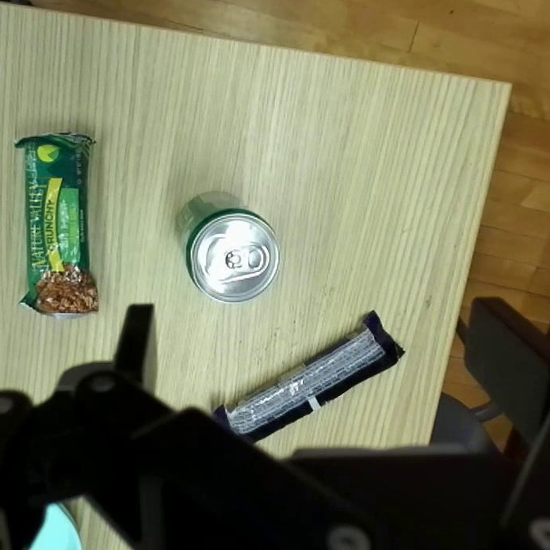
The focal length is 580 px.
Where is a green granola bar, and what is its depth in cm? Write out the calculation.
Pixel: (62, 295)
Edges: (54, 134), (59, 315)
Span in pixels = sqrt((59 - 54)^2 + (315 - 134)^2) = 181 px
True span: about 12.7 cm
Depth = focal length * true span / span in pixels = 580 * 12.7 / 181 = 40.7 cm
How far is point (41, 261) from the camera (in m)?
0.406
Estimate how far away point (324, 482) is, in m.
0.087
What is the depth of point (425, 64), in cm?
102.8
